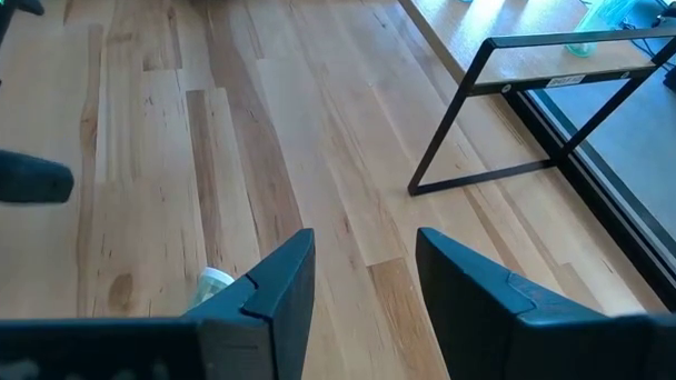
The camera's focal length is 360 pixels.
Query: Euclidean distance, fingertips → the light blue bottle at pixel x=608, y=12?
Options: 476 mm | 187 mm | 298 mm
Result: 298 mm
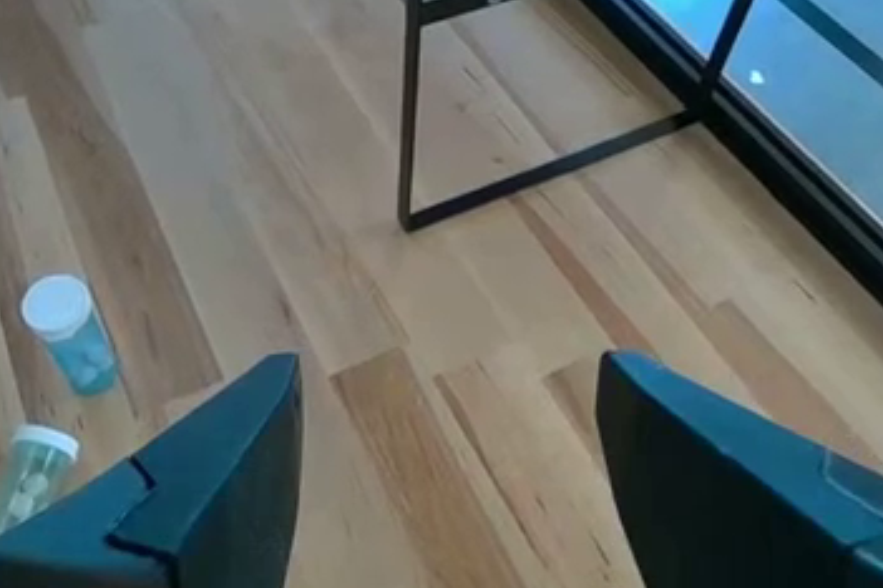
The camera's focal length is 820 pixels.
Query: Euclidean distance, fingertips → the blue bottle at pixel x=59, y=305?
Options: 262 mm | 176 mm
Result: 262 mm
